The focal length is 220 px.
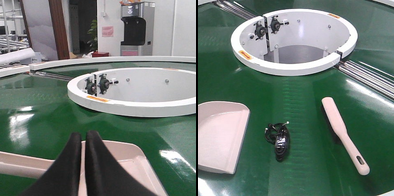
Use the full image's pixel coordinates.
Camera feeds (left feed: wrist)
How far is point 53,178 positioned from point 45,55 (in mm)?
2191

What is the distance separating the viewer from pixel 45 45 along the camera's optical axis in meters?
2.115

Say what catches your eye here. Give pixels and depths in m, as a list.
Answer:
- dustpan [128,159]: 0.437 m

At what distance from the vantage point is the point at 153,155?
1.506ft

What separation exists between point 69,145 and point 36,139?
17.74 inches

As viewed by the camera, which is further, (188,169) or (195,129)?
(195,129)

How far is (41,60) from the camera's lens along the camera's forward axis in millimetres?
2078

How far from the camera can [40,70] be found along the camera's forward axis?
1.422 meters

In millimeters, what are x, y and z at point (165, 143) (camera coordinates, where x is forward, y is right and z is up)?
(504, 148, -101)

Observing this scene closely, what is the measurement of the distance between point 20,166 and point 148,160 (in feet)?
0.836

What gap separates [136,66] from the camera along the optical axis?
150.2cm

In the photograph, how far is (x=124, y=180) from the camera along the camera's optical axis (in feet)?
0.243

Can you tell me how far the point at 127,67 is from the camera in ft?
4.878

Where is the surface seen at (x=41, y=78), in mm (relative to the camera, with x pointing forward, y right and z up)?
(1180, -311, 108)

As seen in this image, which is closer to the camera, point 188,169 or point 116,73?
point 188,169

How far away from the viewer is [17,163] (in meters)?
0.305

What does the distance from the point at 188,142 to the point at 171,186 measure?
0.158 m

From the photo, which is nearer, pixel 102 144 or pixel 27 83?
pixel 102 144
